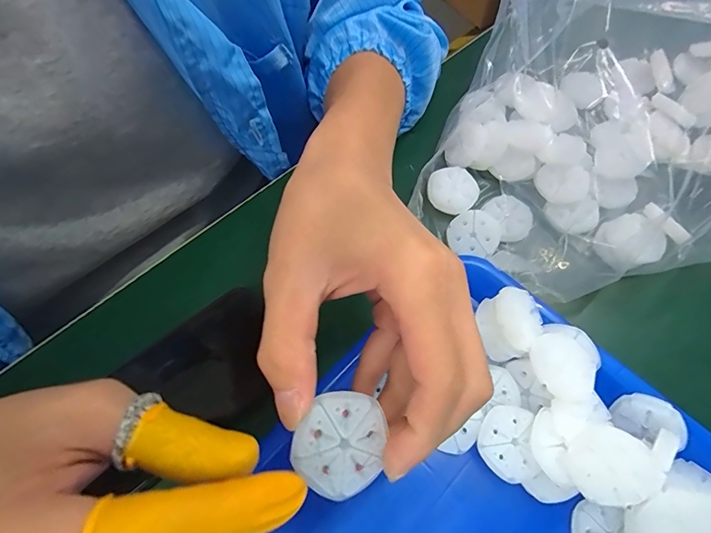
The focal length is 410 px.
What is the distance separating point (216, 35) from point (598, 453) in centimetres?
29.9

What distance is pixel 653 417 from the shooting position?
0.22 metres

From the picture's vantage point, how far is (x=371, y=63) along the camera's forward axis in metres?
0.29

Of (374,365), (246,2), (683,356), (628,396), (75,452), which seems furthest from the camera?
(683,356)

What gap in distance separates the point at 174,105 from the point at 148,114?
0.02 meters

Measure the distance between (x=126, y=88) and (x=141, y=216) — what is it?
115 millimetres

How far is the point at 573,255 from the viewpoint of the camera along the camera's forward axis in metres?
0.30

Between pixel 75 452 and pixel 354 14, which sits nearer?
pixel 75 452

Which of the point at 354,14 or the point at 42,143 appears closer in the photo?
the point at 42,143

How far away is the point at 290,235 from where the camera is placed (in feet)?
0.60

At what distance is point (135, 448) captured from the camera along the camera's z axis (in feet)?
0.49

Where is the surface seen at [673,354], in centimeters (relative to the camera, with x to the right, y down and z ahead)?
(23.7, 6.6, 29.4)

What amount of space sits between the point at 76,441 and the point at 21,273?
199 millimetres

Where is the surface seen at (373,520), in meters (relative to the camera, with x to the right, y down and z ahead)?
(0.011, 0.146, 0.236)

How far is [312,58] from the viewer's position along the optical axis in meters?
0.32

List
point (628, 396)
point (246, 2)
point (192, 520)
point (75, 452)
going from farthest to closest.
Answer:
point (246, 2) → point (628, 396) → point (75, 452) → point (192, 520)

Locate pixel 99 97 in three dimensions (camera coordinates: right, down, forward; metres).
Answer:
(-0.140, -0.093, 0.234)

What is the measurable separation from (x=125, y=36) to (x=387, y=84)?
0.16m

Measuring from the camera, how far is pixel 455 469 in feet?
0.80

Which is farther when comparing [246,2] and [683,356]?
[683,356]

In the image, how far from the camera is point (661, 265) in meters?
0.28

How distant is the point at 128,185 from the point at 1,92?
0.11m

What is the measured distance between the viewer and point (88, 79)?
224 mm
